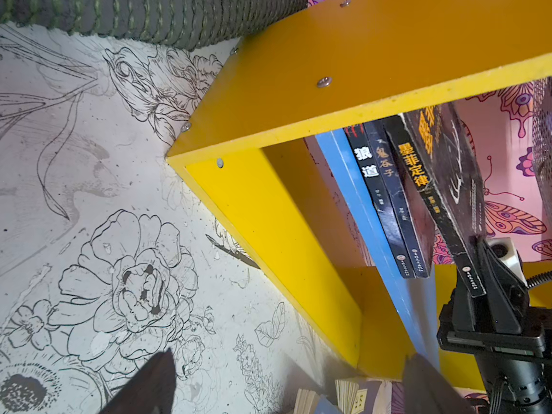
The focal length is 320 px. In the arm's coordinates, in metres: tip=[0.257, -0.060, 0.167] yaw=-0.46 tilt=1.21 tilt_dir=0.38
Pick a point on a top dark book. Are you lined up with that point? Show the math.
Top dark book: at (443, 185)
Where the gripper would land if lowered vertically: (12, 341)
Error right in the picture ≈ 0.181 m
Error up in the picture ≈ 0.098 m
Picture right, in the arm's axes = (cos(yaw), sin(yaw)) = (cos(-0.46), sin(-0.46)) = (0.896, -0.444)
Picture up, in the arm's axes = (-sin(yaw), cos(yaw)) = (0.444, 0.896)
Move = error right × picture right + error up × picture up = 0.181 × (0.896, -0.444) + 0.098 × (0.444, 0.896) = (0.206, 0.007) m
New position = tip + move = (0.257, -0.060) + (0.206, 0.007) = (0.463, -0.053) m
Distance to move = √(0.206² + 0.007²) = 0.206 m
Lined up (within 0.02 m)? 0.206 ≥ 0.02, so no
